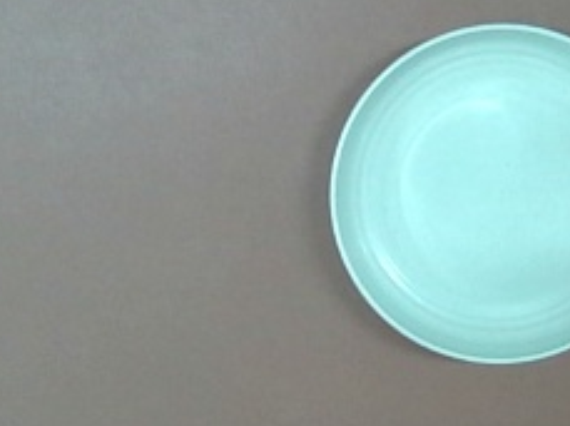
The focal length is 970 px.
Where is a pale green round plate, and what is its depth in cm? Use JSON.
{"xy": [501, 165], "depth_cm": 53.4}
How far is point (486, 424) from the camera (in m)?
0.558
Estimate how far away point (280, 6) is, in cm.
52.4
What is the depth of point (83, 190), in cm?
54.2
